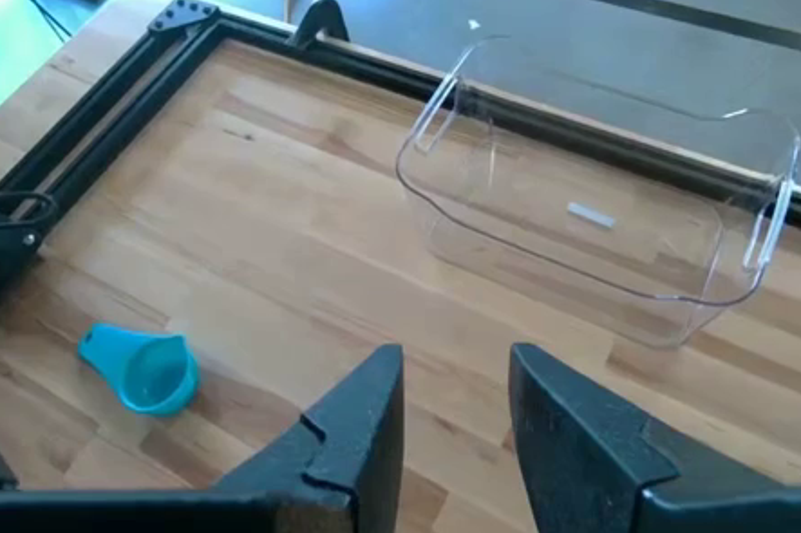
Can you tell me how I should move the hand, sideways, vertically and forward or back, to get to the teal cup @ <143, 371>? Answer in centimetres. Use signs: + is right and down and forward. -22.4, +18.9, +31.6
